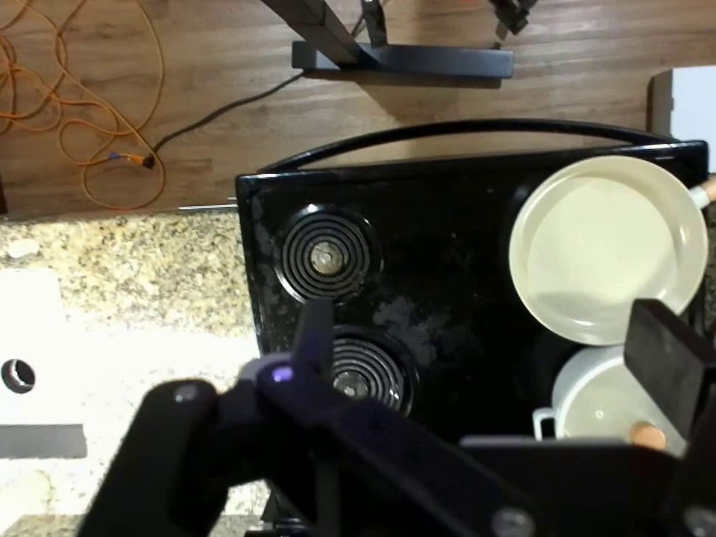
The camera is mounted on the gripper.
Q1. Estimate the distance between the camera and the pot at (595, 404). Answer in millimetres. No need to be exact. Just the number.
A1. 804

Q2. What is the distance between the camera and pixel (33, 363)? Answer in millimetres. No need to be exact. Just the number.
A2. 1087

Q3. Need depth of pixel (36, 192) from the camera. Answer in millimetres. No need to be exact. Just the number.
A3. 1916

